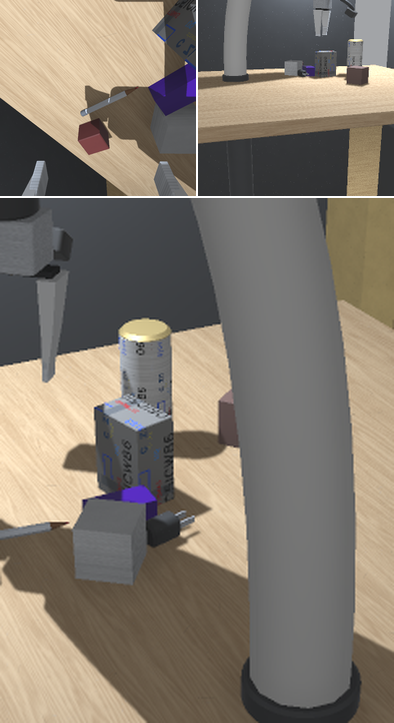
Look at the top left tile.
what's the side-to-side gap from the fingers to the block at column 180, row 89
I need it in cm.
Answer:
right: 10.0 centimetres
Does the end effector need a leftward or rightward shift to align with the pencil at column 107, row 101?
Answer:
right
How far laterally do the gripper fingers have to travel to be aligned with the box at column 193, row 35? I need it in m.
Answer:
right: 0.072 metres
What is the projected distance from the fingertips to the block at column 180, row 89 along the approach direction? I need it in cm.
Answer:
roughly 11.0 centimetres
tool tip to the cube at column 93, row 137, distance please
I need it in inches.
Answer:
roughly 5.4 inches
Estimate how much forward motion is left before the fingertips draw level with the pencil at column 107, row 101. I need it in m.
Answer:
roughly 0.138 metres
